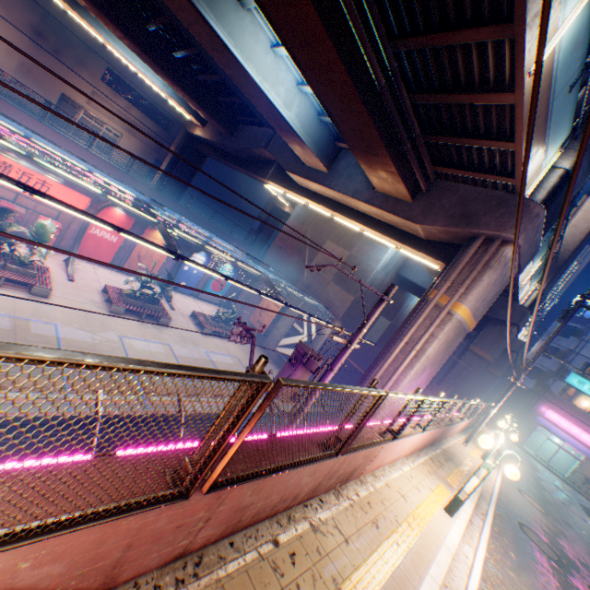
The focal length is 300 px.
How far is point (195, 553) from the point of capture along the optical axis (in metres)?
3.04

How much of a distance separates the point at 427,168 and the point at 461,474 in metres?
11.6

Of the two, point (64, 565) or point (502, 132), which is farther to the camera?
point (502, 132)

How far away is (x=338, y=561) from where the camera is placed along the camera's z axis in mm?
4074

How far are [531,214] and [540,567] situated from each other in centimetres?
1073

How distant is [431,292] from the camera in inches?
458

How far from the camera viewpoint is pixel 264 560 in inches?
136

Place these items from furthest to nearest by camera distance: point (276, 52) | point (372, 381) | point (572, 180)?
point (276, 52) → point (372, 381) → point (572, 180)

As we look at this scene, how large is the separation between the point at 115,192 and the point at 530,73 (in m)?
22.0

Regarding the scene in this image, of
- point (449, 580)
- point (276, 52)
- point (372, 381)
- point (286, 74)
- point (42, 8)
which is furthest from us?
point (42, 8)

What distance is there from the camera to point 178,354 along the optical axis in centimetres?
1833

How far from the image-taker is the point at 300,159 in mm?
17734

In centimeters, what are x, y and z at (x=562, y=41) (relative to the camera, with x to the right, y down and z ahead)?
(621, -587, 684)

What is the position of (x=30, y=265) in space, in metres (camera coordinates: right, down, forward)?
(-13.88, -1.53, 15.50)

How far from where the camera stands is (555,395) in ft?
106

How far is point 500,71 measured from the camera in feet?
23.9

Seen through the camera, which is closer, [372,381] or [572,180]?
[572,180]

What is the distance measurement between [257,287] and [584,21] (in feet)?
90.0

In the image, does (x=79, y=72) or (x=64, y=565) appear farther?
(x=79, y=72)

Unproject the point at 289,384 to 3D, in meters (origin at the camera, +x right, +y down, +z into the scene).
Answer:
(-0.05, 0.75, 2.46)

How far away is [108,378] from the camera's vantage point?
13.1m

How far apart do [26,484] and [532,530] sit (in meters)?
15.5

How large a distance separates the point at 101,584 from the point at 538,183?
14.5m
